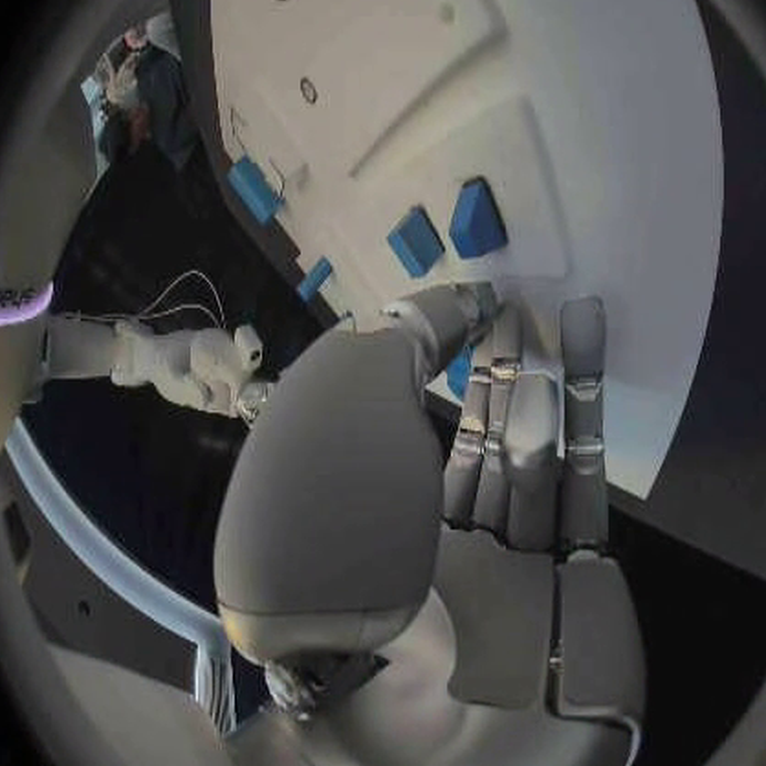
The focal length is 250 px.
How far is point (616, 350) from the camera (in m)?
0.088
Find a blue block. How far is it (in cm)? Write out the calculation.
Location: (477, 228)
Opposite edges: (461, 190), (486, 253)
Apparent span = sqrt((486 - 461)^2 + (253 - 190)^2) = 68 px
Actual span ≈ 2.1 cm
Distance = focal length * actual span / apparent span = 250 * 2.1 / 68 = 7.7 cm
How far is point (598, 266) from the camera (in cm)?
7.1
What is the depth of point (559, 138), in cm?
5.1
